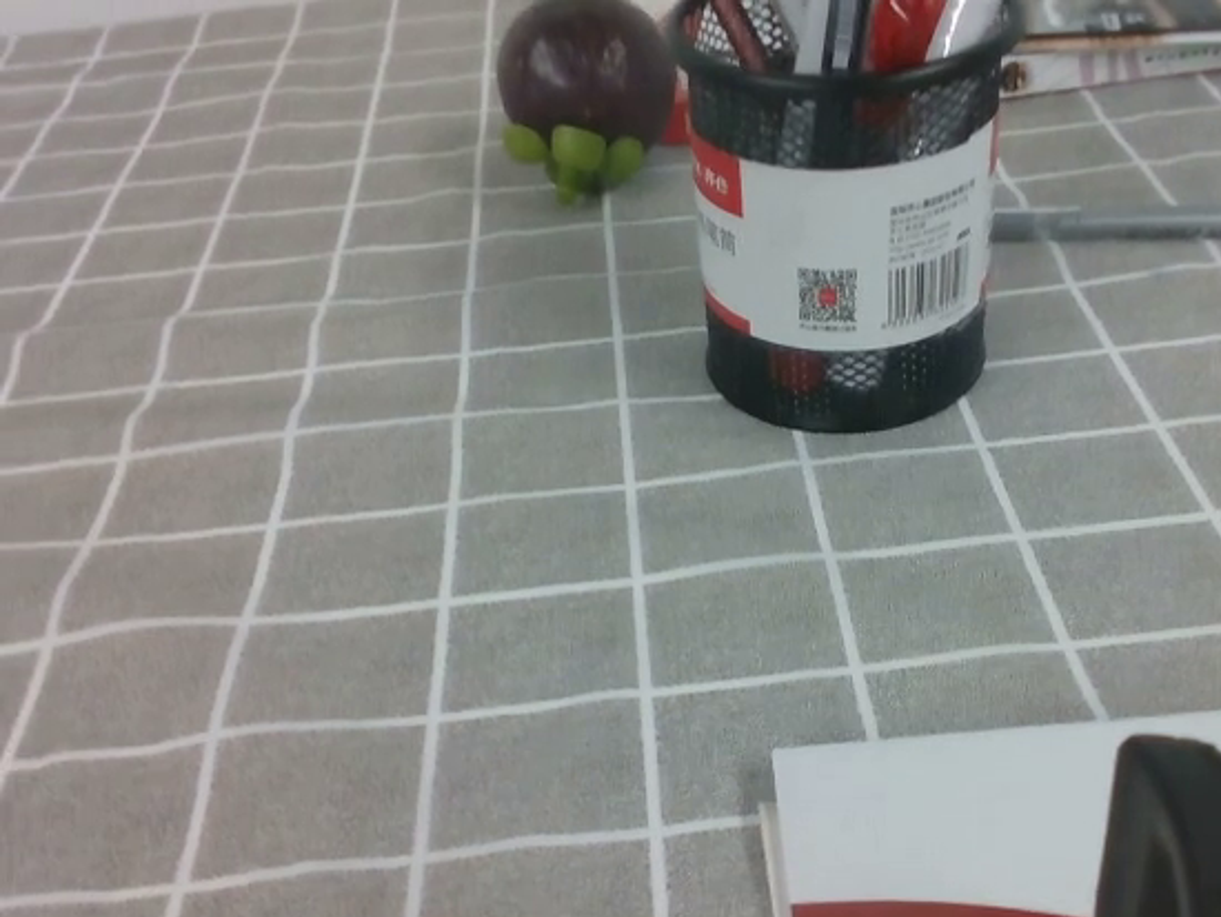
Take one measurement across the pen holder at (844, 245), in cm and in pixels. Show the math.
Physical size ≈ 7.8 cm
Opposite edges: (698, 216), (993, 216)
Apparent size = 993 - 698 = 295 px
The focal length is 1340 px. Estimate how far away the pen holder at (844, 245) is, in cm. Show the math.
Depth = focal length · physical size / apparent size = 1340 · 7.8 / 295 = 35.4 cm
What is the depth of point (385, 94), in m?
0.60
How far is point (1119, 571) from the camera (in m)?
0.32
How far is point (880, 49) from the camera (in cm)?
31.2
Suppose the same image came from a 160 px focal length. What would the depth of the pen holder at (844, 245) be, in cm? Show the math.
Depth = focal length · physical size / apparent size = 160 · 7.8 / 295 = 4.2 cm
